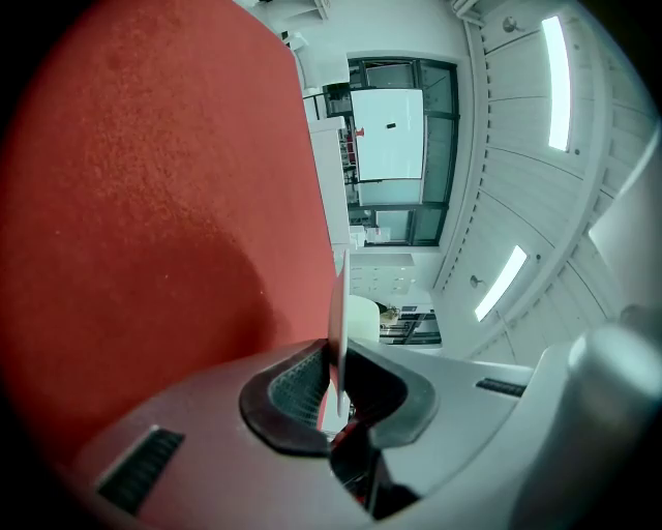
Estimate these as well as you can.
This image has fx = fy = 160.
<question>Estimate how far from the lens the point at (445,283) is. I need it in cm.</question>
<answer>332.8</answer>
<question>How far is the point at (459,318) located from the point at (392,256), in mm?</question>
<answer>1929</answer>
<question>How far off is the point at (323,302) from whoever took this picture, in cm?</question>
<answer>41.7</answer>
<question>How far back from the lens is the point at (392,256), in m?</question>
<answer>3.104</answer>
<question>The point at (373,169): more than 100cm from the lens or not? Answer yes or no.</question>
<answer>Yes.</answer>
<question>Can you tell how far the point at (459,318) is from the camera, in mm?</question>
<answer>2562</answer>
